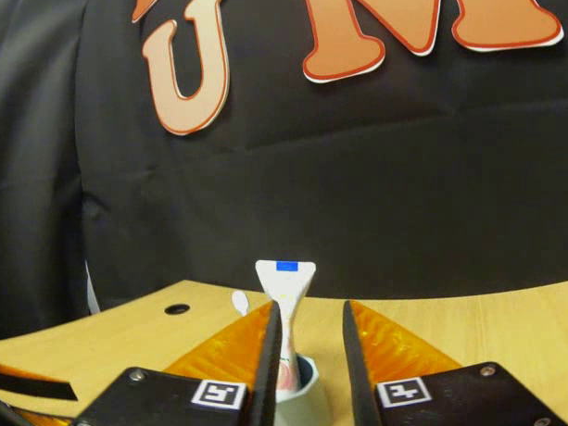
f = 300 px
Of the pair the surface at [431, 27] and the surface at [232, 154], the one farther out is the surface at [232, 154].
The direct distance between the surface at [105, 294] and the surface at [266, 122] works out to 0.768 m.
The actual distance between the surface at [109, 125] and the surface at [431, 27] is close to 0.720 m.
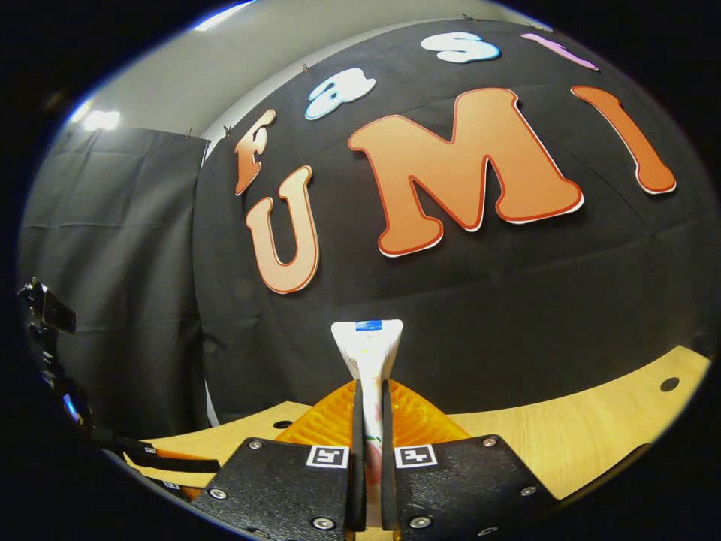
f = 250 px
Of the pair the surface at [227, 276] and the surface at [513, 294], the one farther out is the surface at [227, 276].
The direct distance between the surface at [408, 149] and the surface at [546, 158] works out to 0.233 m.
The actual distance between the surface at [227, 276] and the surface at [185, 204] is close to 0.408 m.
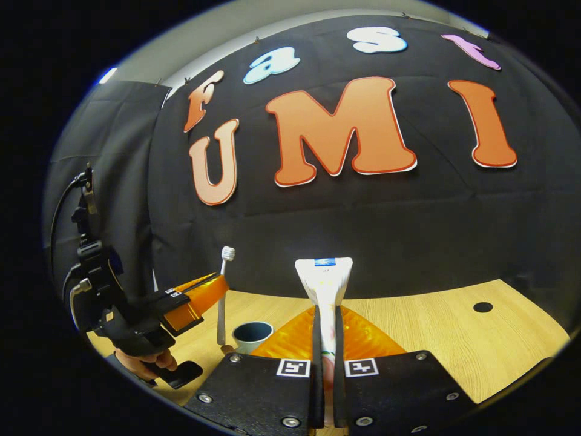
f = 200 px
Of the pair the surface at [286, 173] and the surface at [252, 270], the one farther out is the surface at [252, 270].
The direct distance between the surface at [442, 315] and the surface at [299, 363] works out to 0.439 m.
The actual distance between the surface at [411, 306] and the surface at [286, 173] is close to 0.506 m.
